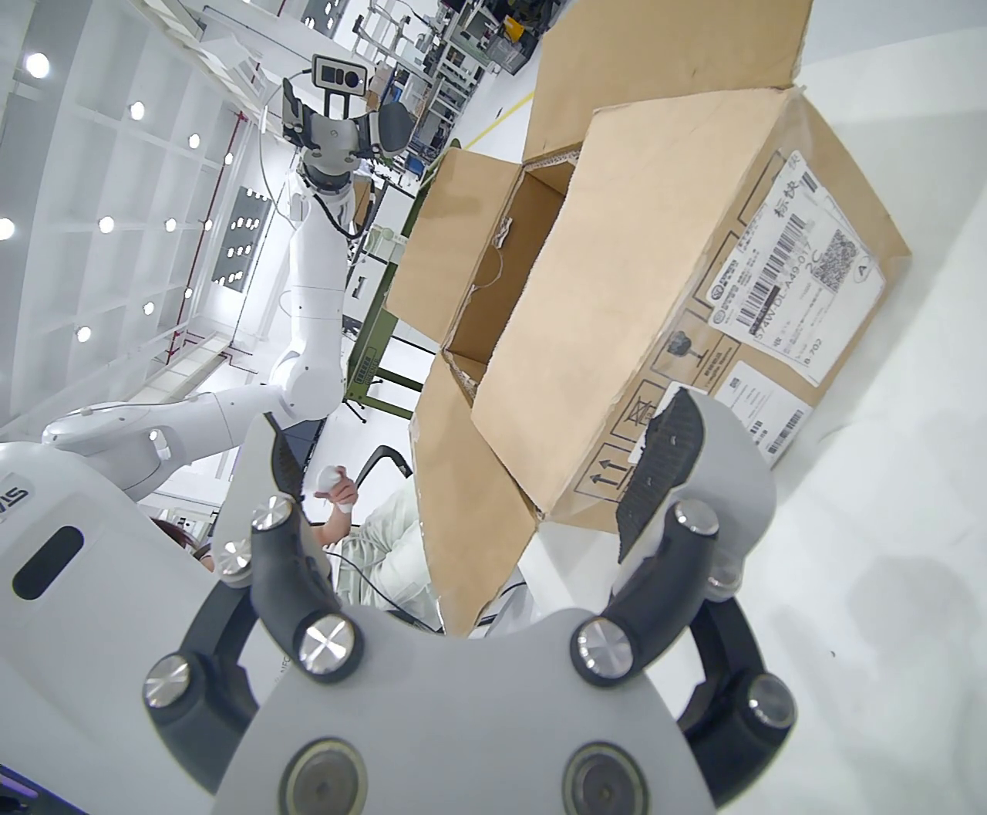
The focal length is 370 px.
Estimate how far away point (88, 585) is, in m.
0.27
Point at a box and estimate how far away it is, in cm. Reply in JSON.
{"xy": [618, 255], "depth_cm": 19.9}
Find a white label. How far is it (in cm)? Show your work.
Pixel: (794, 263)
Opposite edges: (759, 350), (842, 212)
Span in the image = sqrt((842 - 759)**2 + (350 - 212)**2) = 161 px
Real span ~ 7.9 cm
Distance from the camera = focal length * real span / span in the image = 370 * 7.9 / 161 = 18.2 cm
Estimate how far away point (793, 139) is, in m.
0.14
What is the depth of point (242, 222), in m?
6.00
